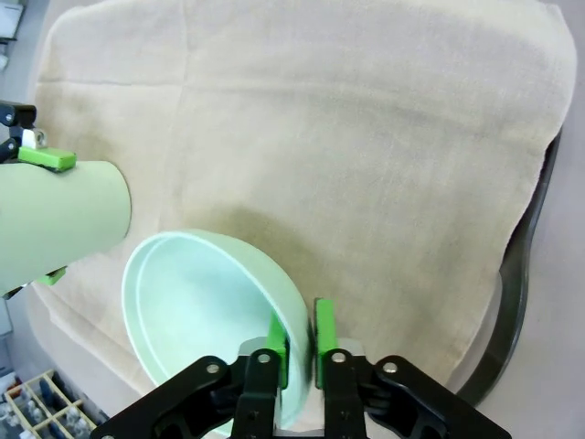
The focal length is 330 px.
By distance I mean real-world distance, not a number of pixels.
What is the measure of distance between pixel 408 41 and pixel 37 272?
23.6 cm

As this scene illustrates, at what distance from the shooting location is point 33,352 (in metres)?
2.495

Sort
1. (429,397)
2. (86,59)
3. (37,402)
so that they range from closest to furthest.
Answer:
1. (429,397)
2. (86,59)
3. (37,402)

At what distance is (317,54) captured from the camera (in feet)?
0.509

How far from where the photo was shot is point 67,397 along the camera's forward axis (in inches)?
87.92

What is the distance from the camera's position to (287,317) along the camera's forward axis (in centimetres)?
11.8

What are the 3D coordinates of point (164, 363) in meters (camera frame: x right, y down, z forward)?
(-0.076, 0.081, 0.175)

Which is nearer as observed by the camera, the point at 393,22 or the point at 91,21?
the point at 393,22

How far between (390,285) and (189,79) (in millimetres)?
170

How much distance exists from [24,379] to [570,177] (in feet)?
15.778

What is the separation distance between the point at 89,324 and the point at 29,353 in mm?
3668

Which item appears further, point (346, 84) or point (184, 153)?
point (184, 153)

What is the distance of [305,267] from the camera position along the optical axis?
17.7 cm

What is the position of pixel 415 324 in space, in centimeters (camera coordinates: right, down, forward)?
(6.3, 5.1, 15.9)

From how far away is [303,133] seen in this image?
0.546 feet

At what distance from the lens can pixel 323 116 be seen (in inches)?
6.34

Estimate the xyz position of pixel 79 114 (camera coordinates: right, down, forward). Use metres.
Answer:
(-0.191, -0.100, 0.242)

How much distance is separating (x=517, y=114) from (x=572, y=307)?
10.6 cm

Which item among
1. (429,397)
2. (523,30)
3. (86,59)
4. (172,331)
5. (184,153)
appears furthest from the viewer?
(86,59)

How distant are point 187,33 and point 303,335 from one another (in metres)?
0.188

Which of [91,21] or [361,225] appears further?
[91,21]

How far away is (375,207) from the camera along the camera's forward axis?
0.158m

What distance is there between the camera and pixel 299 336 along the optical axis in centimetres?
12.2
